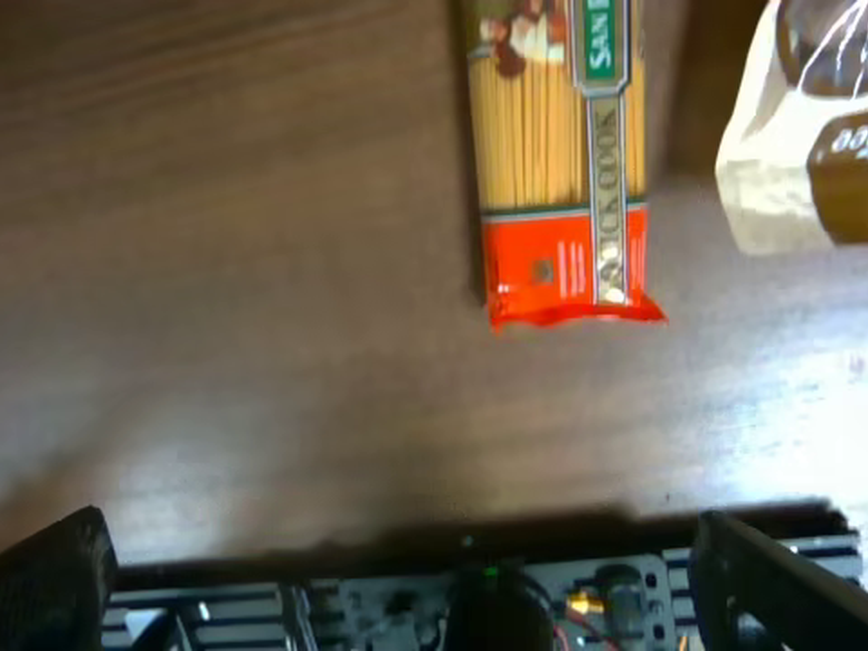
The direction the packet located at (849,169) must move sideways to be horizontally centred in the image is left.
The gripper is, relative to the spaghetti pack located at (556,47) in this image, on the left.
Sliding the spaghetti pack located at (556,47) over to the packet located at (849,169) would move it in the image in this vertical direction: down.
